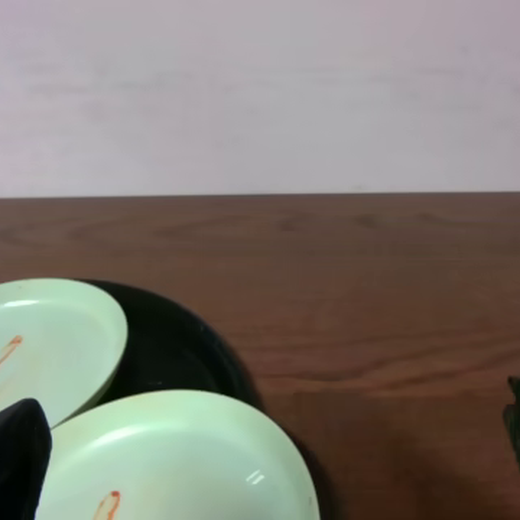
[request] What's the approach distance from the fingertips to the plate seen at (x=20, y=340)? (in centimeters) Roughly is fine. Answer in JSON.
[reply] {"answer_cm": 23}
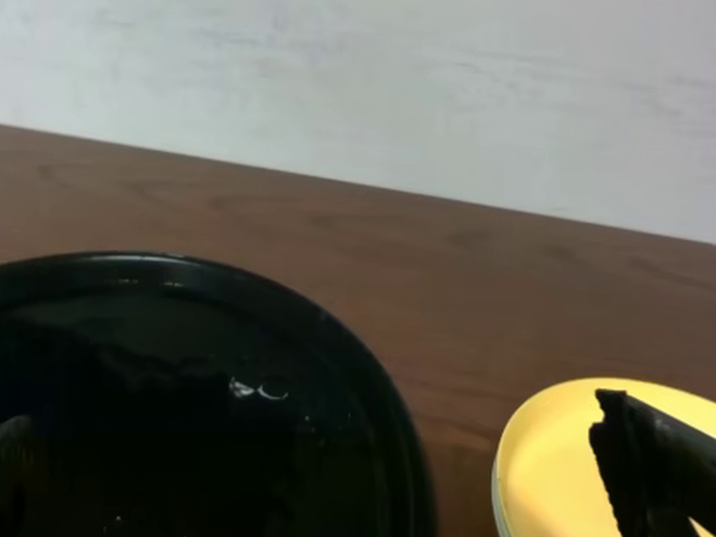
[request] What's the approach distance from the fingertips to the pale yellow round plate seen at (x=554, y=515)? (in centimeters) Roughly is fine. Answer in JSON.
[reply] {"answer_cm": 13}
